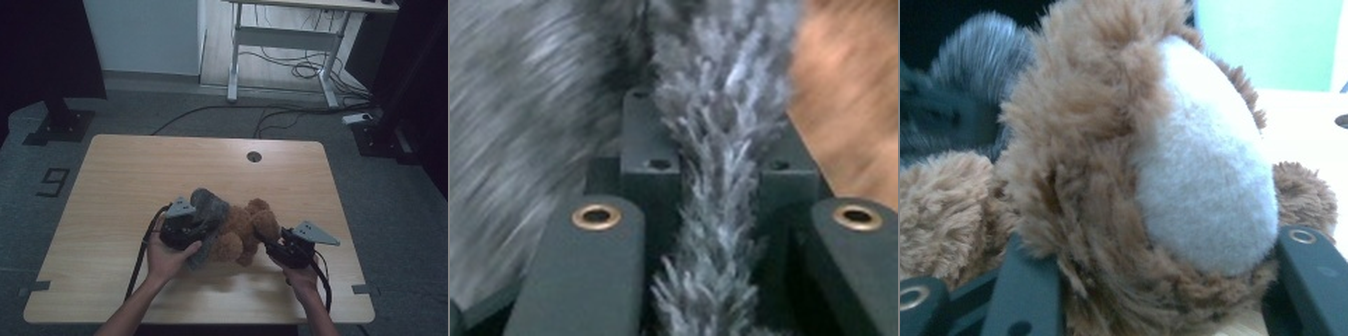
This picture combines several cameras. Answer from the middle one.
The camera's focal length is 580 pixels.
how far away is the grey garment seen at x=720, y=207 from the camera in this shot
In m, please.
0.087 metres or so.
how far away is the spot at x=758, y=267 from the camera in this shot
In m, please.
0.088 metres or so.
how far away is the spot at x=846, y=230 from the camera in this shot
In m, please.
0.076 metres or so.
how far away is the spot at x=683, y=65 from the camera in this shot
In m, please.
0.095 metres or so.
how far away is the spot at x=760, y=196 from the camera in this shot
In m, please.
0.088 metres or so.
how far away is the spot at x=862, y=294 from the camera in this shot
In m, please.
0.065 metres or so.
